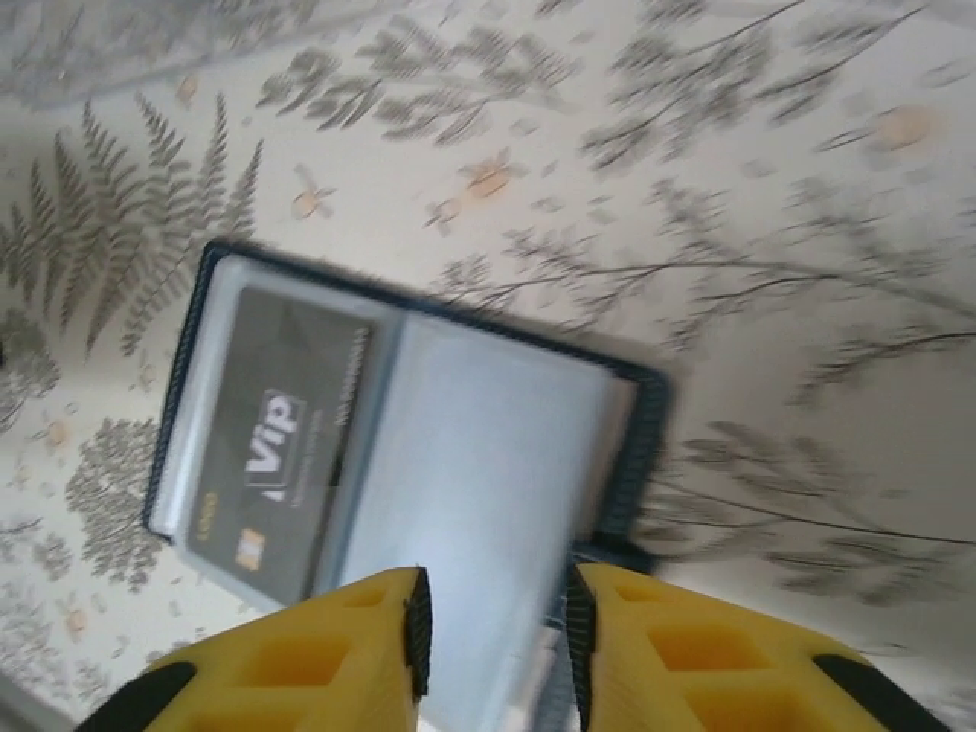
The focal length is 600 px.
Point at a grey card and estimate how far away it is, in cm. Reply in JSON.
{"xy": [293, 366], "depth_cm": 17.5}
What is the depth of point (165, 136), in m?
0.216
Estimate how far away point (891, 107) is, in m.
0.129
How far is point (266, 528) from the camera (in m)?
0.176
